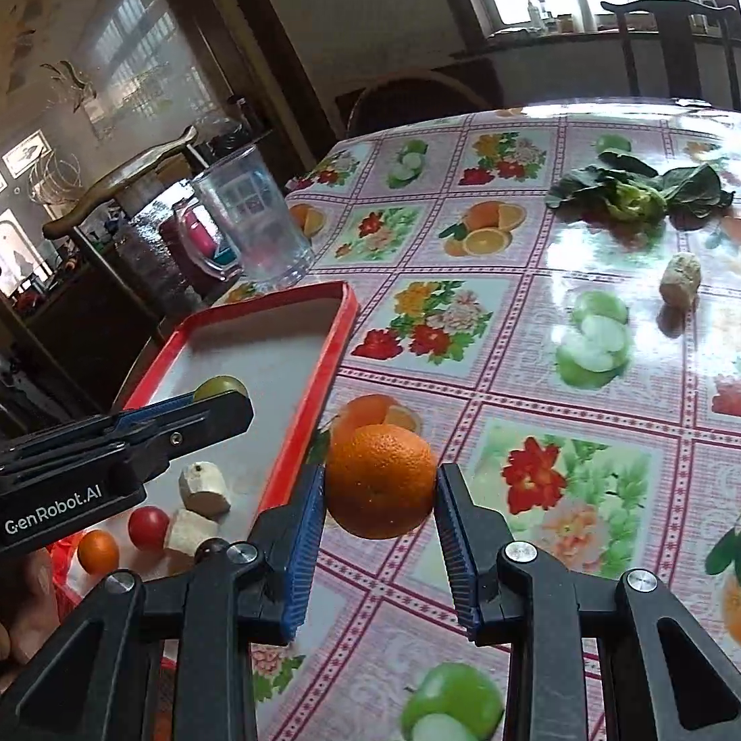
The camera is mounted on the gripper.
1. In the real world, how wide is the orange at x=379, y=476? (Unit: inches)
Probably around 1.2 inches.
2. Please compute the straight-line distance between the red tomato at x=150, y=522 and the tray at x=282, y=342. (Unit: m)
About 0.188 metres.
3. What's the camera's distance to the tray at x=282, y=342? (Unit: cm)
Roughly 35.6 centimetres from the viewpoint.
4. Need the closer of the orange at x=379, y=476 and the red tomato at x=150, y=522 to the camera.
Going with the orange.
